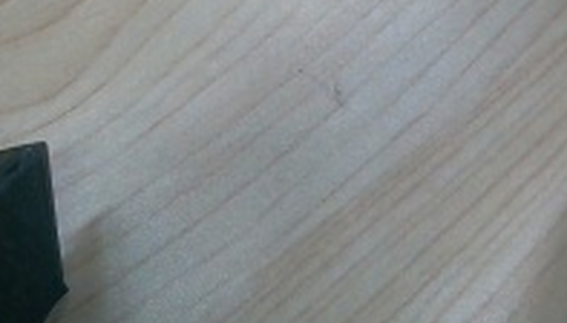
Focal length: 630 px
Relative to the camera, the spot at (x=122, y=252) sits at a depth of 10 cm.
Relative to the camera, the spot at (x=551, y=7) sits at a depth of 12 cm.
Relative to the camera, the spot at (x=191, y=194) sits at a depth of 10 cm.
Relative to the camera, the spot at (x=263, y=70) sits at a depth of 11 cm.
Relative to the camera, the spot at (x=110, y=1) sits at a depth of 12 cm.
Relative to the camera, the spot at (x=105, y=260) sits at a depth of 10 cm.
